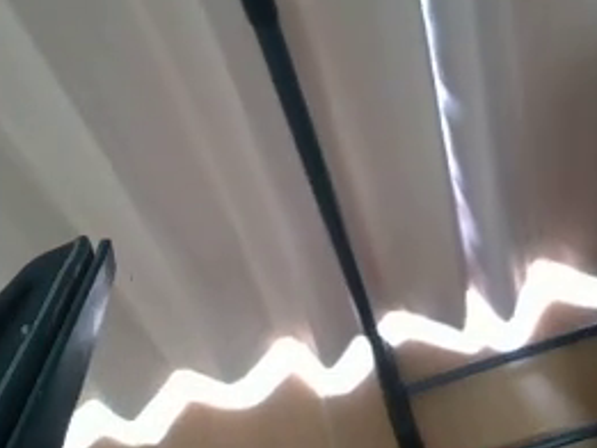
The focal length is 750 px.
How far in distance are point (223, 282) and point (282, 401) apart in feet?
0.905

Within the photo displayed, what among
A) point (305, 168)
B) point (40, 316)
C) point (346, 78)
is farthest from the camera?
point (346, 78)

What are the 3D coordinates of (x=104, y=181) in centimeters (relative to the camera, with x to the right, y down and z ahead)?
(-23.2, -4.9, 91.2)

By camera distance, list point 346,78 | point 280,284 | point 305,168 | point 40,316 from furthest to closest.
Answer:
point 280,284, point 346,78, point 305,168, point 40,316

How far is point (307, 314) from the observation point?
45.59 inches

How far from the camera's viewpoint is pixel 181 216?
3.263 feet

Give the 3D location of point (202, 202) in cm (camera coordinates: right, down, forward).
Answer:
(-12.6, -2.7, 100.1)

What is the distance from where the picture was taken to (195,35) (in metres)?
0.801

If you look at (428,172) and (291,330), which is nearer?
(428,172)

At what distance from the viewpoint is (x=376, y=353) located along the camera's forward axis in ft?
3.148

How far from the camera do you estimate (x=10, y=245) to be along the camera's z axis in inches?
38.98

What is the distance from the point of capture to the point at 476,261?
114.2 cm

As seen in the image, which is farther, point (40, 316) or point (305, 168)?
point (305, 168)

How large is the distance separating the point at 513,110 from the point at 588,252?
34.7cm

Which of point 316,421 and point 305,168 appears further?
point 316,421

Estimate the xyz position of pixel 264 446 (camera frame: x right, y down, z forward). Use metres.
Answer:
(-0.057, 0.370, 1.213)

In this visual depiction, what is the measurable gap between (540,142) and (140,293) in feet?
1.982

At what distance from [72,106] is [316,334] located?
21.58 inches

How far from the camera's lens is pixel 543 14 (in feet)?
2.852

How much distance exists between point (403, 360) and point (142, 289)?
17.72 inches

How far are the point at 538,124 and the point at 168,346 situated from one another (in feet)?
2.182

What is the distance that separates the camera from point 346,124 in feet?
3.175

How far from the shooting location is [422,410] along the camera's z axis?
117.0 cm
